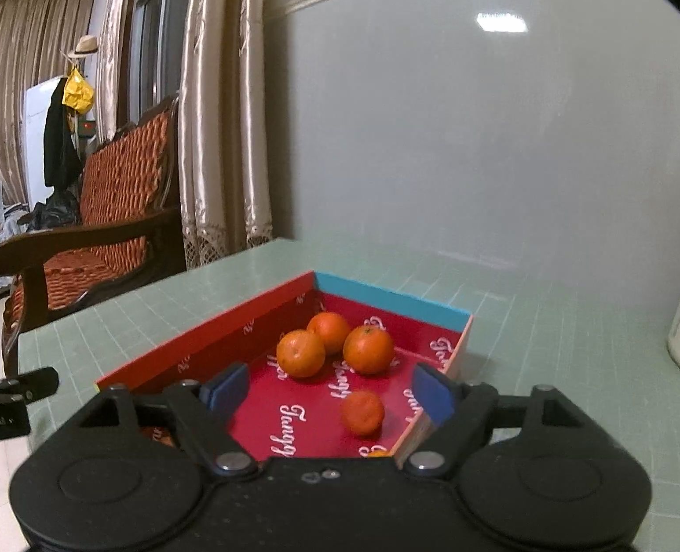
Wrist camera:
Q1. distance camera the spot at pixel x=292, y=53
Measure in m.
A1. 0.584

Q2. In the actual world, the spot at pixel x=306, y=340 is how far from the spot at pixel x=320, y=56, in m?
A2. 0.572

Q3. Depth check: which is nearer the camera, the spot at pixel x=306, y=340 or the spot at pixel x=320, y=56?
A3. spot at pixel x=306, y=340

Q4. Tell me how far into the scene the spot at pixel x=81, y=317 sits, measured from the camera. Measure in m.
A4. 0.338

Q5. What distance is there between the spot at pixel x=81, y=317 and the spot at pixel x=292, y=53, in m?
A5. 0.639

